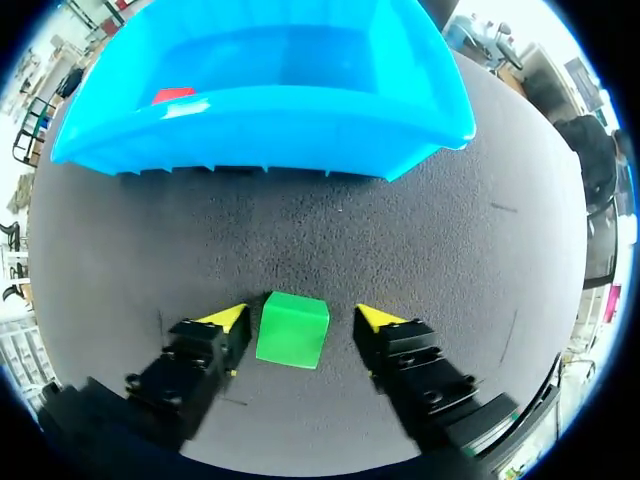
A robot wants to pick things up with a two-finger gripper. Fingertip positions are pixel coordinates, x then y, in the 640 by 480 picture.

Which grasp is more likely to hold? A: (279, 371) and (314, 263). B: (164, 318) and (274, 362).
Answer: A

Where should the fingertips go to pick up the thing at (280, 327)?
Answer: [[247, 311], [341, 332]]

